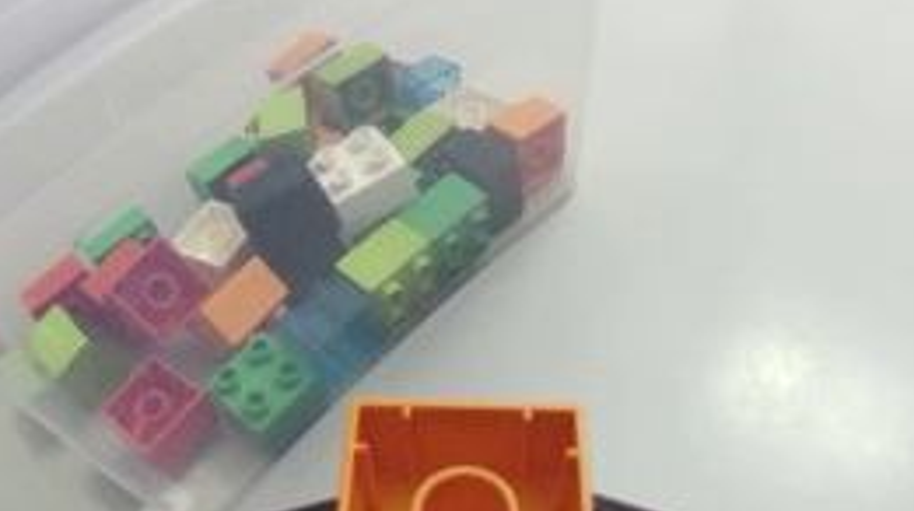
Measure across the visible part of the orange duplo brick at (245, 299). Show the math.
True span ~ 2.7 cm
Endpoints: (208, 337), (272, 273)
Span in the image = sqrt((272 - 208)**2 + (337 - 273)**2) = 91 px
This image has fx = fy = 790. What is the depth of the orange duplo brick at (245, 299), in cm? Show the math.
Distance from the camera = focal length * true span / span in the image = 790 * 2.7 / 91 = 23.4 cm
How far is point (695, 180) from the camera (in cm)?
34.9
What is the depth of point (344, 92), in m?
0.207
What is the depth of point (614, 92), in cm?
39.8
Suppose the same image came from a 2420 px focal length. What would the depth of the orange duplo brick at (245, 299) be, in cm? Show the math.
Distance from the camera = focal length * true span / span in the image = 2420 * 2.7 / 91 = 71.8 cm
